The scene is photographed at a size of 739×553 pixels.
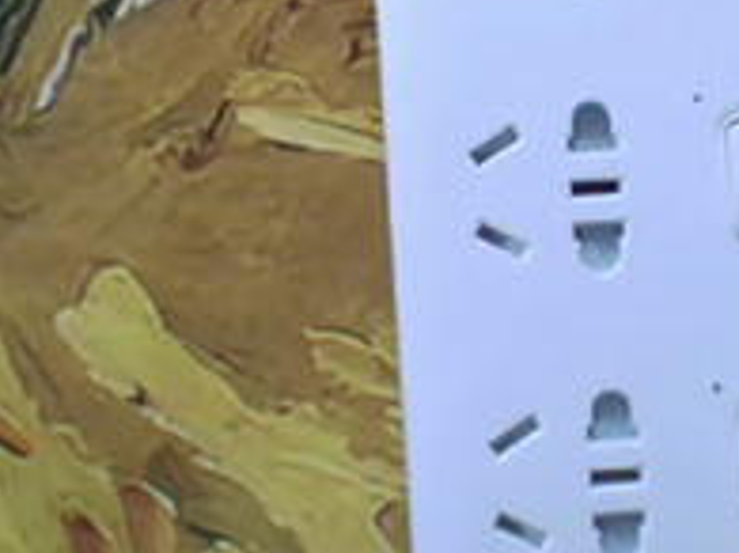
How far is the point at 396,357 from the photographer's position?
273mm

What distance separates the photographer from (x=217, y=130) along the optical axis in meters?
0.274

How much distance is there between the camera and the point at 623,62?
0.244m

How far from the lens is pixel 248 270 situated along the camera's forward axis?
27.4cm

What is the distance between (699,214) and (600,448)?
3.7 cm

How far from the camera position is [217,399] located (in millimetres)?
274

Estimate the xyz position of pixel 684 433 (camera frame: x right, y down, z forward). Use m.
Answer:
(0.045, 0.023, 0.245)

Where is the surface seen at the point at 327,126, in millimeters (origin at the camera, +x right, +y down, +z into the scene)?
(-7, -24, 273)

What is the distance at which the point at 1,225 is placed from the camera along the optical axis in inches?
10.83

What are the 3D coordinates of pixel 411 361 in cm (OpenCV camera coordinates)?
(0.6, 1.2, 24.9)

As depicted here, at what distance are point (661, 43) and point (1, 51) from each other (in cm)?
10.5

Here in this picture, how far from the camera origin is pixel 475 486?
247 millimetres

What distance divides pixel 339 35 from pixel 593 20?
47mm

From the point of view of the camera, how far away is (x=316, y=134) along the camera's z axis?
0.273 m

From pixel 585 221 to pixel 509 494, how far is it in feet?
0.134

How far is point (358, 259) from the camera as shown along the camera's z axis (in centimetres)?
27.3
